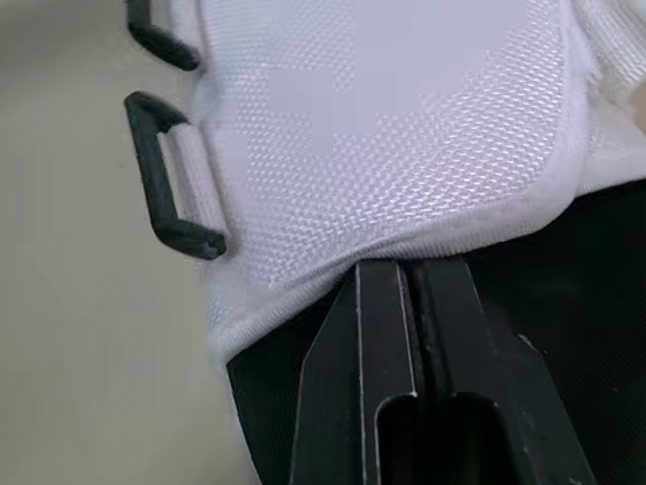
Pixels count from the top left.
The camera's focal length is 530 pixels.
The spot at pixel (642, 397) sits 9 centimeters from the camera.
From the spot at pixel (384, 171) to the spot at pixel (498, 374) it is 4 centimeters.
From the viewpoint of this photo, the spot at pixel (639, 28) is 10 centimeters away.
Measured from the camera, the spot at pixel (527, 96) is 9 centimeters away.
